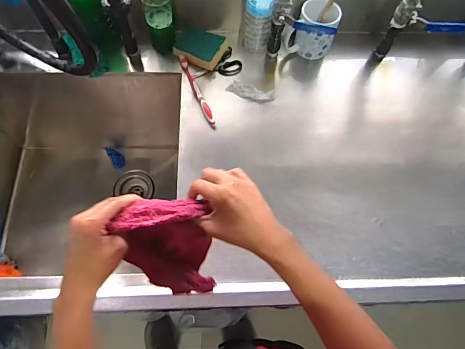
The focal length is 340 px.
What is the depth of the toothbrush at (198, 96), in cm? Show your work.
Opposite edges: (180, 56), (215, 129)
Real size across the line of sight ≈ 17.2 cm
Size in the image = √((215 − 180)² + (129 − 56)²) = 81 px
Distance from the camera = focal length × real size ÷ size in the image = 340 × 17.2 ÷ 81 = 72.2 cm
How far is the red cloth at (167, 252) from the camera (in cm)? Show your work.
Opposite edges: (109, 234), (209, 234)
Real size across the line of sight ≈ 13.1 cm
Size in the image = 209 − 109 = 100 px
Distance from the camera = focal length × real size ÷ size in the image = 340 × 13.1 ÷ 100 = 44.5 cm
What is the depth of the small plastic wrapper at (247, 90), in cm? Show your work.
Opposite edges: (225, 88), (274, 98)
Real size across the line of sight ≈ 10.8 cm
Size in the image = √((274 − 225)² + (98 − 88)²) = 50 px
Distance from the camera = focal length × real size ÷ size in the image = 340 × 10.8 ÷ 50 = 73.4 cm
